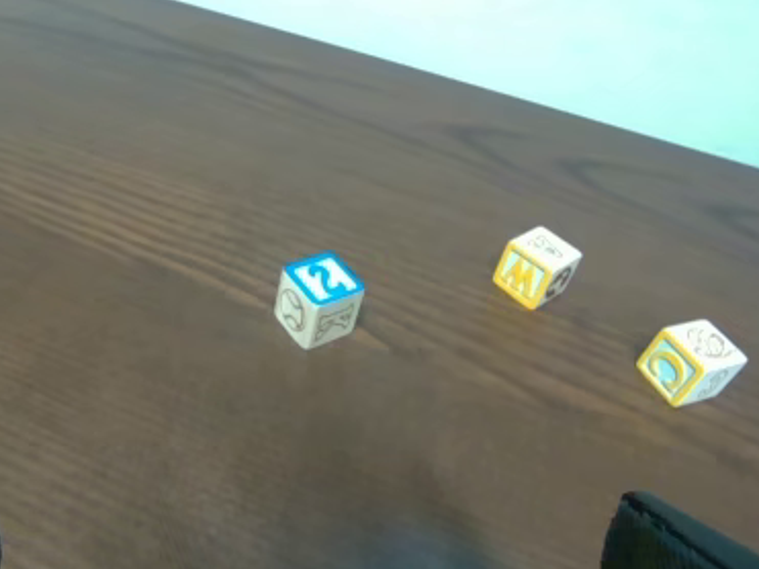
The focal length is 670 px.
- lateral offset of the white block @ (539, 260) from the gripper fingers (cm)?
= 12.8 right
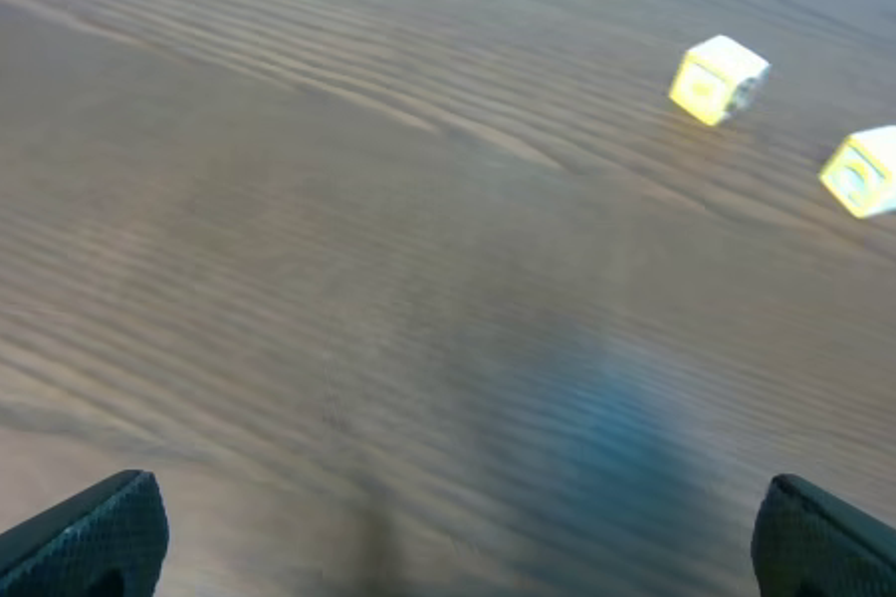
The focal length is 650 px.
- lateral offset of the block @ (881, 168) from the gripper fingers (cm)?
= 19.3 right
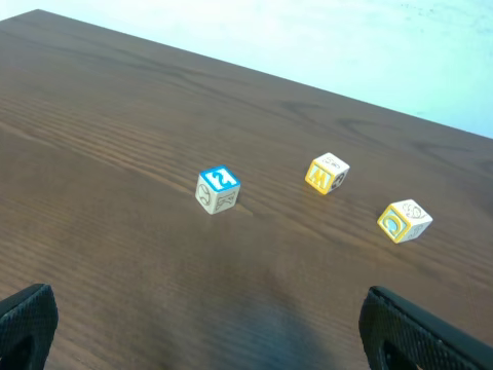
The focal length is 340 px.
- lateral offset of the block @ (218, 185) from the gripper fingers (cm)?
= 1.1 right
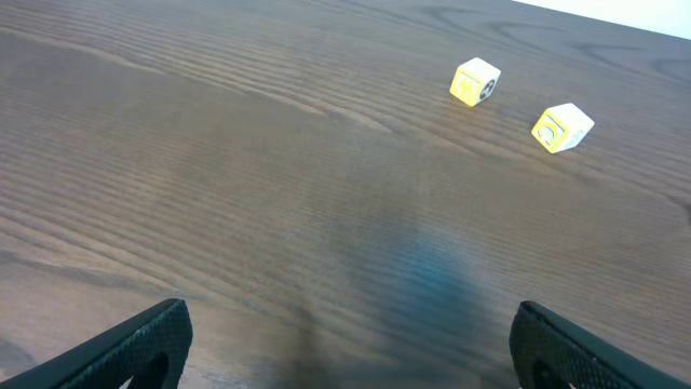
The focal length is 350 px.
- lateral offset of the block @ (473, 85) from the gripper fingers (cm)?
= 11.7 right
